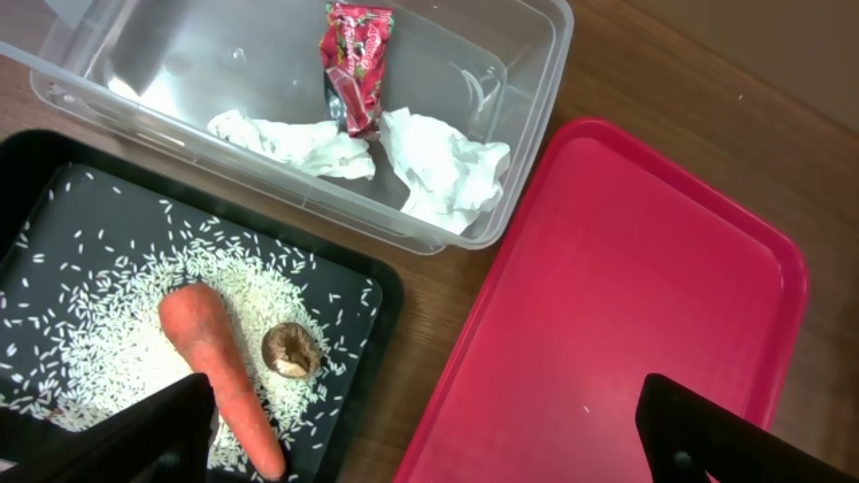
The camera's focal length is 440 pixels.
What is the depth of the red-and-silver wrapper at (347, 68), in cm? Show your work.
Real span: about 4.8 cm
Edges: (323, 65), (384, 74)
Span in the image = sqrt((384 - 323)^2 + (74 - 65)^2) = 62 px
Distance from the camera = focal length * real span / span in the image = 440 * 4.8 / 62 = 34.1 cm
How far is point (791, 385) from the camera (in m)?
0.421
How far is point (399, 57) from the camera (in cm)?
36.7
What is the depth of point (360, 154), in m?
0.319
